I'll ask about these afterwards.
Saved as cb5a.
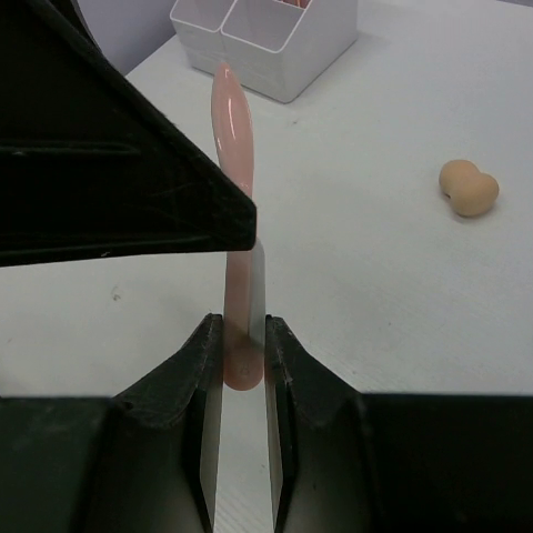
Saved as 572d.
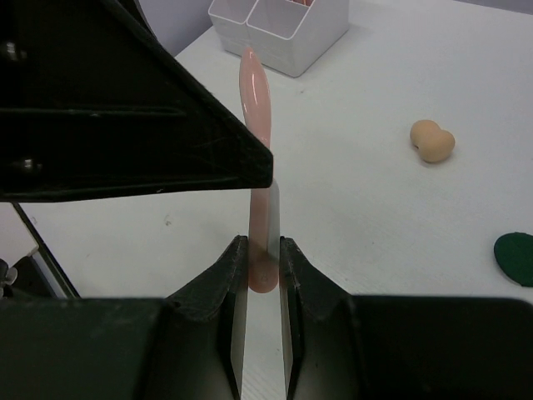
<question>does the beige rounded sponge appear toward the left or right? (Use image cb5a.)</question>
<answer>right</answer>
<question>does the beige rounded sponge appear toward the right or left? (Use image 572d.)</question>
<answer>right</answer>
